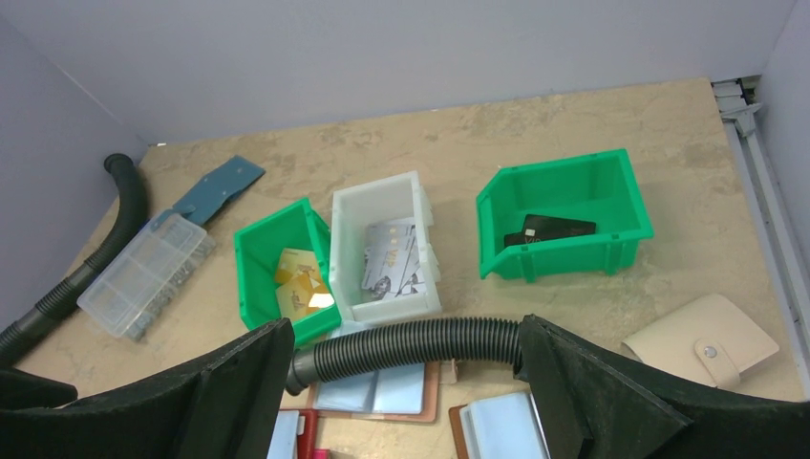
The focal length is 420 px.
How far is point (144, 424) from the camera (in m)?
0.066
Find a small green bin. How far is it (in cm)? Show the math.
Location: (583, 186)
Opposite edges: (478, 231), (644, 207)
Span in the image = sqrt((644 - 478)**2 + (231 - 207)**2) = 168 px
Actual span ~ 18.4 cm
Depth = focal length * actual span / span in the image = 420 * 18.4 / 168 = 46.0 cm
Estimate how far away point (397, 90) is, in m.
0.713
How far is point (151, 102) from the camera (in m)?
0.851
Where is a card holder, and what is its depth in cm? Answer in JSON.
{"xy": [704, 343], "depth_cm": 37.9}
